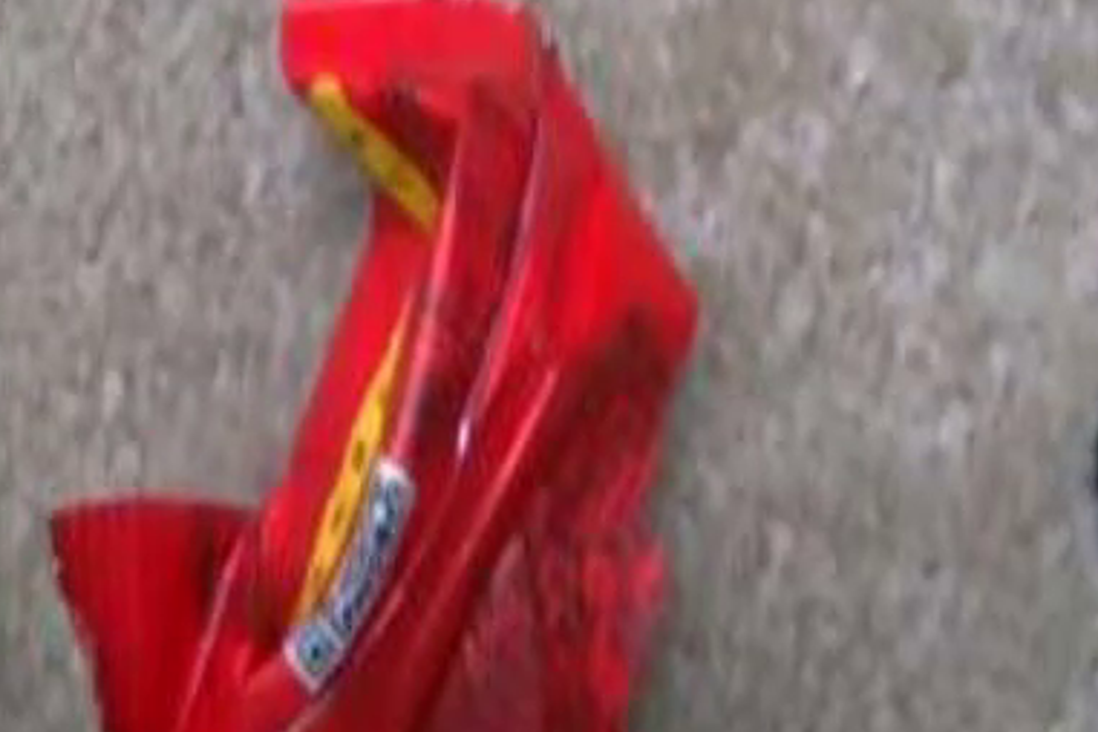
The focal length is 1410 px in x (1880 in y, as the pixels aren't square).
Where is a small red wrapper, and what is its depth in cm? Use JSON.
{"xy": [367, 672], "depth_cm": 11.1}
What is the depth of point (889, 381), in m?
0.129
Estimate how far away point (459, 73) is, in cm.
11.7
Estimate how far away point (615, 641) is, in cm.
12.0
